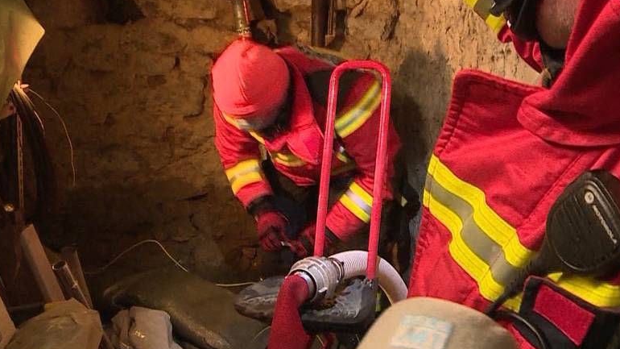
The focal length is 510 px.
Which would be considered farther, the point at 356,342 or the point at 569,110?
the point at 356,342

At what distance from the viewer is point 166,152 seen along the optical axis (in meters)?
2.20

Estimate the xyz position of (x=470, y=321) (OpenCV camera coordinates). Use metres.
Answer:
(0.11, 0.10, 0.36)

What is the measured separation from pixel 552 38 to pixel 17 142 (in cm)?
143

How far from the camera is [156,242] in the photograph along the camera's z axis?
7.62ft

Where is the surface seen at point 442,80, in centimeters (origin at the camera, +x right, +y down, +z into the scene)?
(41, -29, 157)

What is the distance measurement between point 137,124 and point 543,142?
1.76 metres

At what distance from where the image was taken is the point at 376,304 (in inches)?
41.7

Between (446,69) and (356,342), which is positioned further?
(446,69)

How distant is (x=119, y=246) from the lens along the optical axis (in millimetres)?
2300

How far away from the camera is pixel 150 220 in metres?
2.30

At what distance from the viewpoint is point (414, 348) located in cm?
34

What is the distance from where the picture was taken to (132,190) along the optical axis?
2.24 m

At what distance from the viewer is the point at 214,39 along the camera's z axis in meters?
2.01

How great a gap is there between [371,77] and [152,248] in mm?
1315

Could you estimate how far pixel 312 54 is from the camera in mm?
1903

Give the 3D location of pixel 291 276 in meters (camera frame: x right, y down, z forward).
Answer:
(-0.03, 0.19, 0.96)

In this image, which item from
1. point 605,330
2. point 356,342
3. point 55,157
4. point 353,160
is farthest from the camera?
point 55,157

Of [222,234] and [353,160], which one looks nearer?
[353,160]

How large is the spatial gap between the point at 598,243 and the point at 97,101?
1.92 meters

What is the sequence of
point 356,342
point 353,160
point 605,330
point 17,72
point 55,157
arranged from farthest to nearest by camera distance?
point 55,157, point 353,160, point 17,72, point 356,342, point 605,330

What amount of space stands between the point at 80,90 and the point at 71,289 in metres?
1.15

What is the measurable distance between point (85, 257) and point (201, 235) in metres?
0.50
